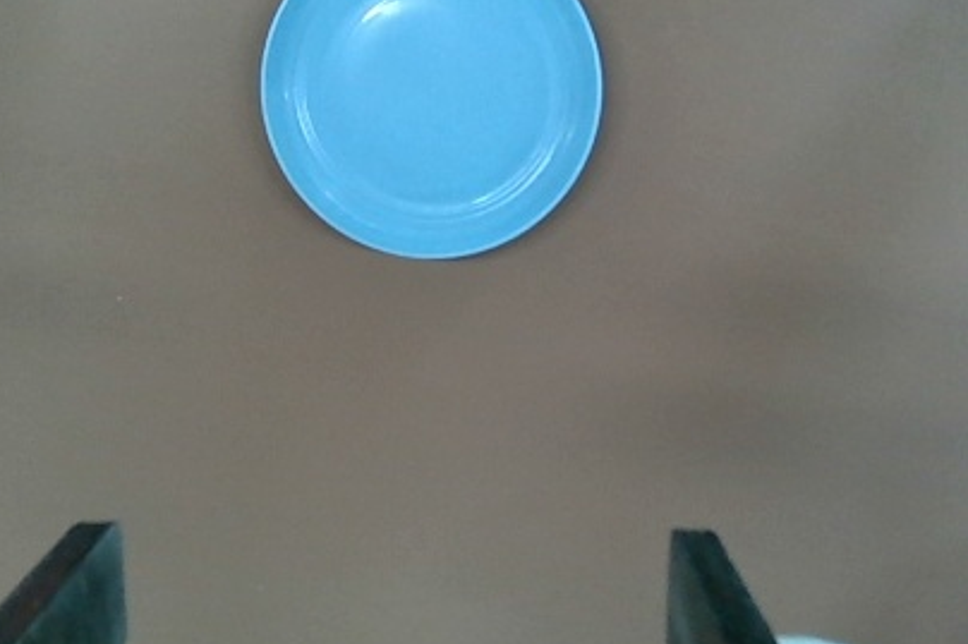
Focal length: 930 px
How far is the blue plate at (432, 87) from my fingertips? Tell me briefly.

Roughly 0.417 meters.

